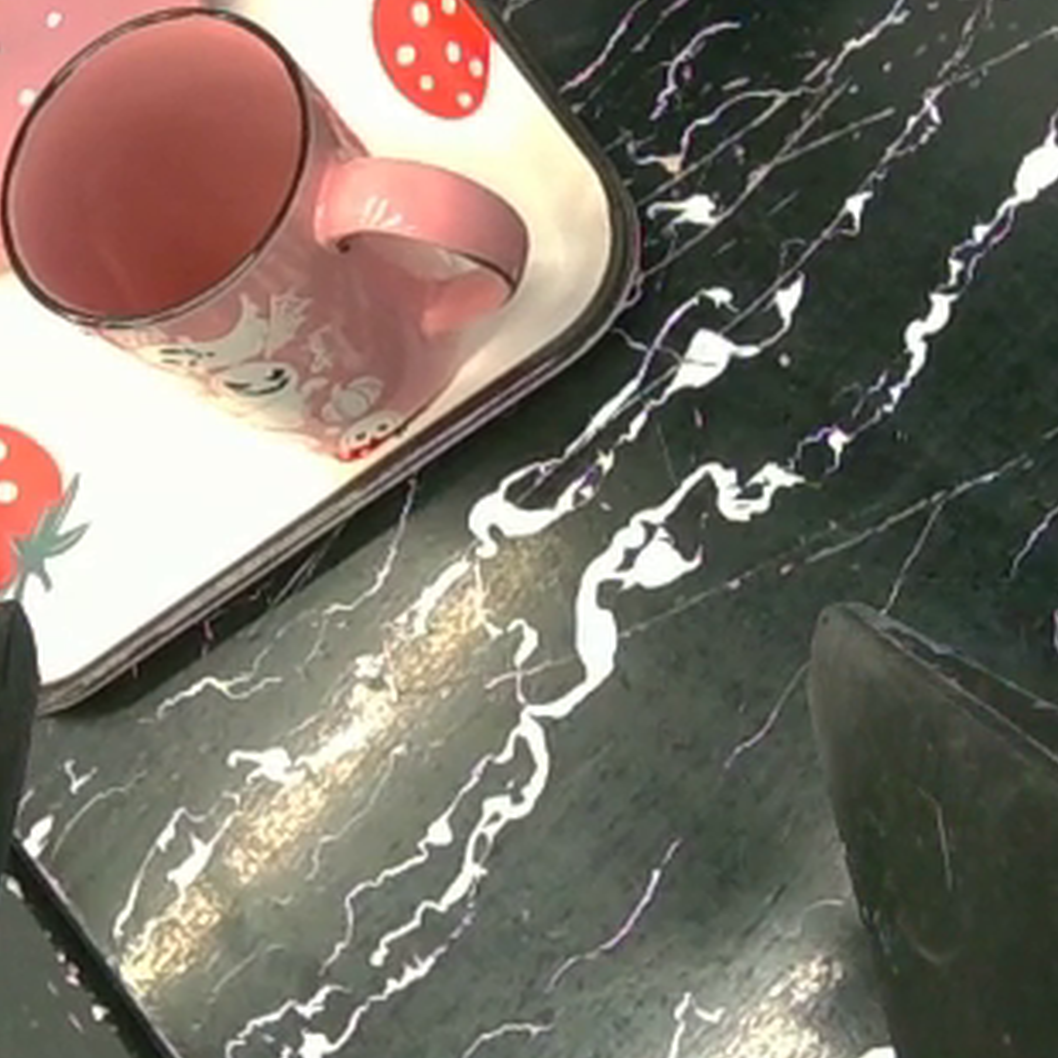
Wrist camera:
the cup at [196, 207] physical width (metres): 0.075
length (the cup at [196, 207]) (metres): 0.139
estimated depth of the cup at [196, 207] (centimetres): 37.6
